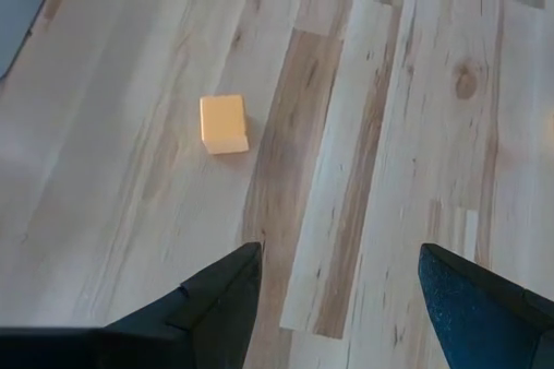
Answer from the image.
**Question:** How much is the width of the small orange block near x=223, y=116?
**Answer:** 3.0 cm

